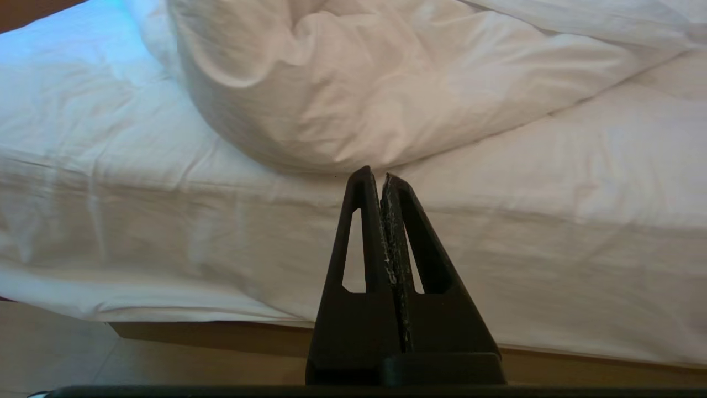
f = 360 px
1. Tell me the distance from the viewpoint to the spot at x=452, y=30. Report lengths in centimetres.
It's roughly 46.0 centimetres from the lens.
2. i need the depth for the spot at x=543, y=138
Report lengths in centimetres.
The spot at x=543, y=138 sits about 40.3 centimetres away.
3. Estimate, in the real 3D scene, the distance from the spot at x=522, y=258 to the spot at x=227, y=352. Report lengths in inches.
My estimate is 25.4 inches.
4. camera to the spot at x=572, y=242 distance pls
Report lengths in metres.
Its depth is about 0.373 metres.
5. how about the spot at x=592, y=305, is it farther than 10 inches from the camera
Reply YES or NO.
YES
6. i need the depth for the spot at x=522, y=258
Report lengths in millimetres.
The camera is 392 millimetres from the spot at x=522, y=258.
